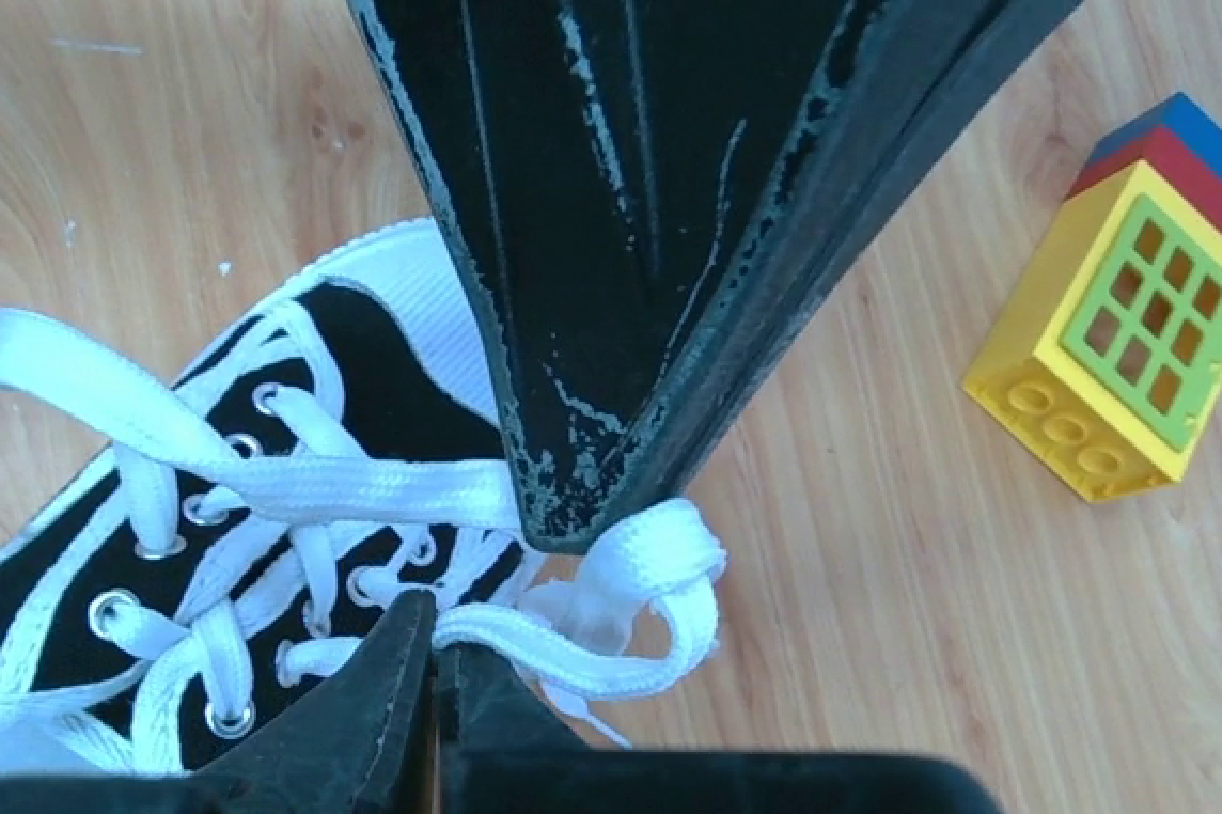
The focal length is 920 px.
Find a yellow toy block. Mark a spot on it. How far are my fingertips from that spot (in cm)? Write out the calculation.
Where the fingertips would meet: pixel (441, 618), depth ~ 14.9 cm
Yellow toy block: pixel (1107, 357), depth ~ 28.6 cm
Ahead = object depth - fingertip depth = 28.6 - 14.9 = 13.7 cm
Right of the fingertips ~ 20.4 cm
Down from the fingertips ~ -6.5 cm
Total distance = sqrt(ahead**2 + right**2 + down**2) = sqrt(13.7**2 + 20.4**2 + (-6.5)**2) = 25.4 cm
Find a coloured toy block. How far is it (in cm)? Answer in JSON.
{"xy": [1176, 116], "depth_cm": 32.0}
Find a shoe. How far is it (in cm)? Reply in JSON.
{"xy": [37, 671], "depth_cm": 14.6}
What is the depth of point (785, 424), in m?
0.288
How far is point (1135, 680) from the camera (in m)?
0.309
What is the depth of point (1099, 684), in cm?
30.4
